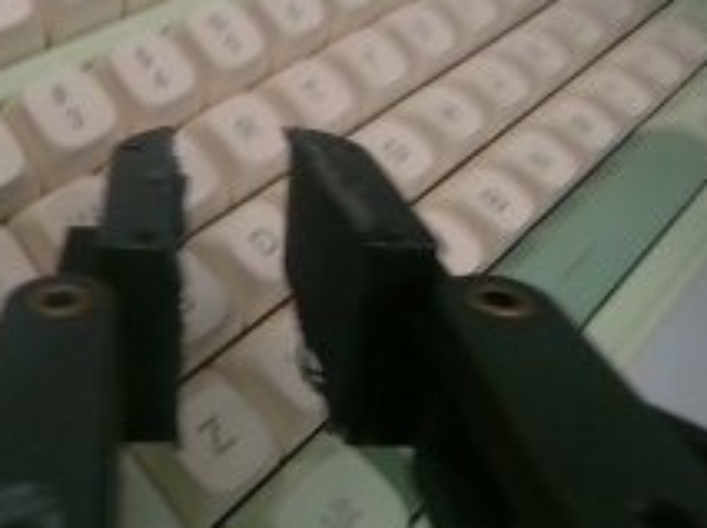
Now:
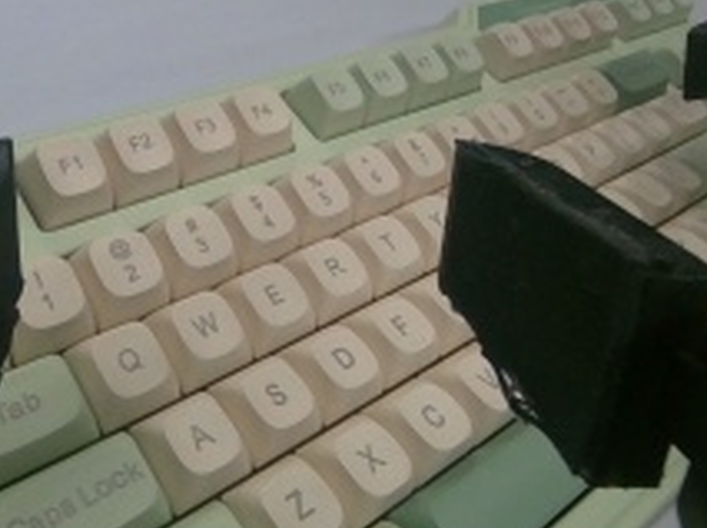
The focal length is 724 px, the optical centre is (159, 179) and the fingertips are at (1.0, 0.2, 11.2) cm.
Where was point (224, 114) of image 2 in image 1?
out of view
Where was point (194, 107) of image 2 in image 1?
out of view
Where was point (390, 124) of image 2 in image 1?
out of view
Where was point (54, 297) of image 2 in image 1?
out of view
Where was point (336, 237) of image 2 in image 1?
[249, 91]
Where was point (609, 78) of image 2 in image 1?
out of view
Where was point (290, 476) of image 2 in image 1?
[202, 401]
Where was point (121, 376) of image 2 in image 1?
out of view
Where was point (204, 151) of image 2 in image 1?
out of view
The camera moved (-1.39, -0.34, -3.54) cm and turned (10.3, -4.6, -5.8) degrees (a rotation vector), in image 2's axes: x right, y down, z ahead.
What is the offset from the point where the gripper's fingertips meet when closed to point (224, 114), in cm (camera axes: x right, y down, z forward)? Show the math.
In image 1: out of view, so can't triangulate
Depth ≈ 18.5 cm
Right of the camera = (x - centre x) × depth / focal length = (224 - 159) × 18.5 / 724 = 1.7 cm
Down from the camera = (y - centre y) × depth / focal length = (114 - 179) × 18.5 / 724 = -1.7 cm
Offset = (right, down, depth) - fingertips = (1.7, -1.7, 18.5) - (1.0, 0.2, 11.2) = (0.7, -1.9, 7.3) cm
Would the fingertips close on that exact spot? no
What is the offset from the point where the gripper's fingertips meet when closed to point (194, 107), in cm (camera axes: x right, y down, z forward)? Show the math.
In image 1: out of view, so can't triangulate
Depth ≈ 18.3 cm
Right of the camera = (x - centre x) × depth / focal length = (194 - 159) × 18.3 / 724 = 0.9 cm
Down from the camera = (y - centre y) × depth / focal length = (107 - 179) × 18.3 / 724 = -1.8 cm
Offset = (right, down, depth) - fingertips = (0.9, -1.8, 18.3) - (1.0, 0.2, 11.2) = (-0.1, -2.0, 7.1) cm
Would the fingertips close on that exact spot? no
